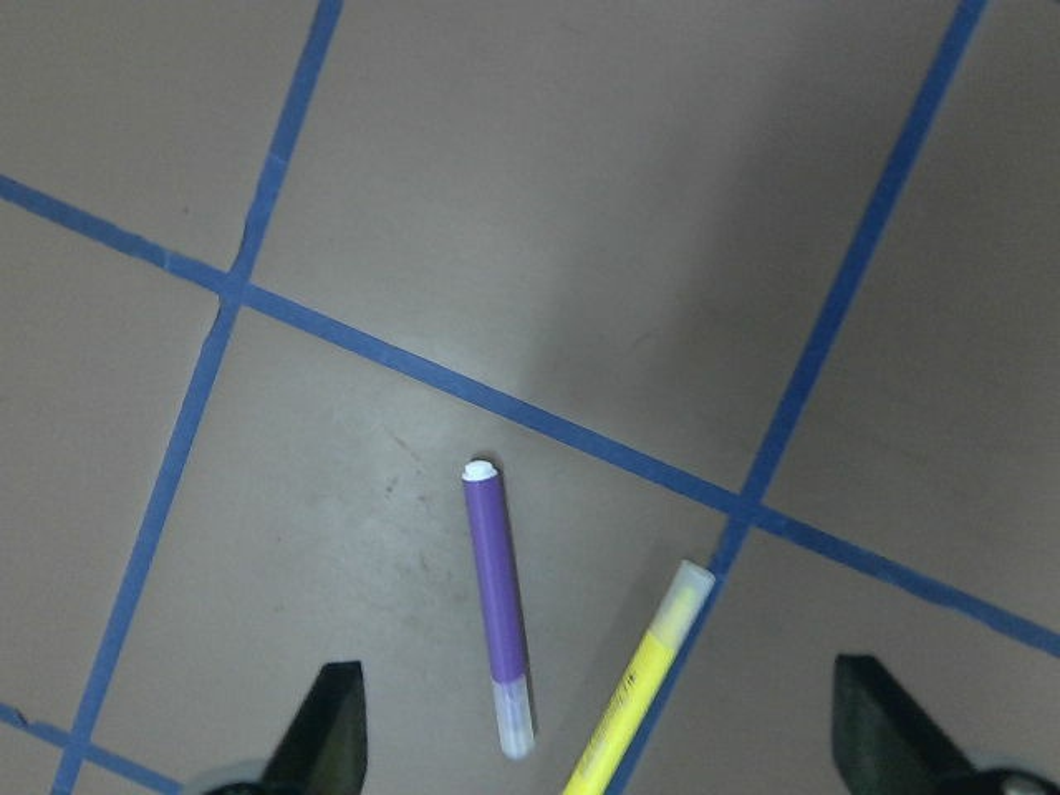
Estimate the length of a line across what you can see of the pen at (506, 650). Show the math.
Actual size ~ 13.9 cm
Endpoints: (479, 461), (521, 755)
Size in the image = sqrt((521 - 479)**2 + (755 - 461)**2) = 297 px
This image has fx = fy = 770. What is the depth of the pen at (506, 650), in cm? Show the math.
Depth = focal length * actual size / size in the image = 770 * 13.9 / 297 = 36.0 cm
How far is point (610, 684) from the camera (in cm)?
35.3
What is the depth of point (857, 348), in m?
0.33
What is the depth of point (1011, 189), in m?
0.31
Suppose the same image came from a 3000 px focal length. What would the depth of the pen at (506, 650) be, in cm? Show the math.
Depth = focal length * actual size / size in the image = 3000 * 13.9 / 297 = 140.4 cm
